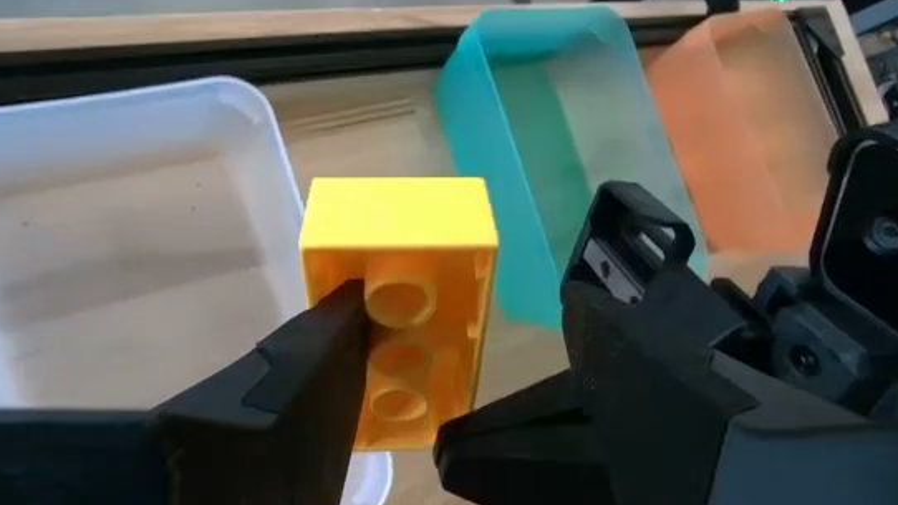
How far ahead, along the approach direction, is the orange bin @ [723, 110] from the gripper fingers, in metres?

~0.31 metres.

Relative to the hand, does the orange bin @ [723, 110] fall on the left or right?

Right.

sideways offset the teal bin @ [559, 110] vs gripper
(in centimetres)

Right by 9 centimetres.

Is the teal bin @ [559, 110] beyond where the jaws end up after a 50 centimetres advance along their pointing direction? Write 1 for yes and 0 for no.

0

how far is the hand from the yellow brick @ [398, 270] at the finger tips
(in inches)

~1 inch.

